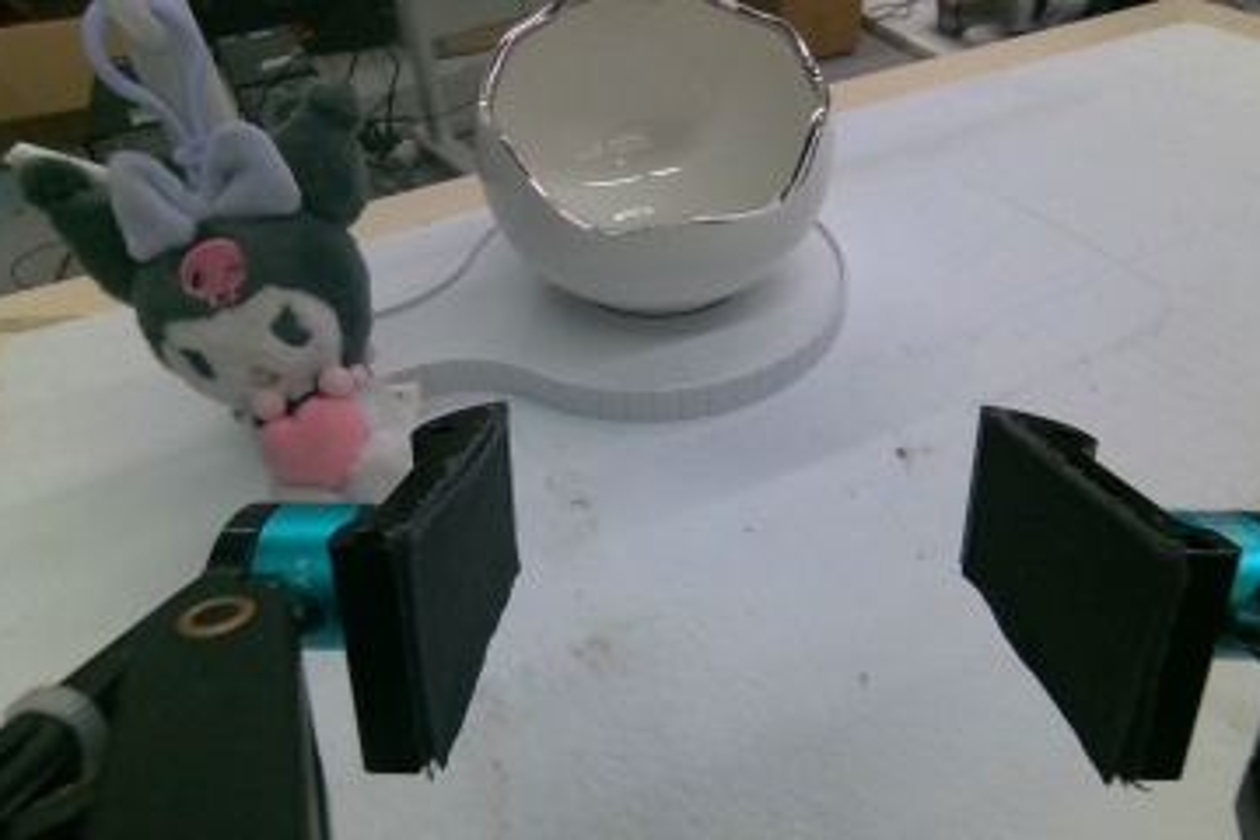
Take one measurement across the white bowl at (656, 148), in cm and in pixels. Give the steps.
Actual size ≈ 12.3 cm
Edge pixels: (481, 157), (831, 157)
Apparent size = 831 - 481 = 350 px
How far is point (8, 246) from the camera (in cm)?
170.8
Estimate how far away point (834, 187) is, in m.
0.409
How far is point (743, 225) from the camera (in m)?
0.255
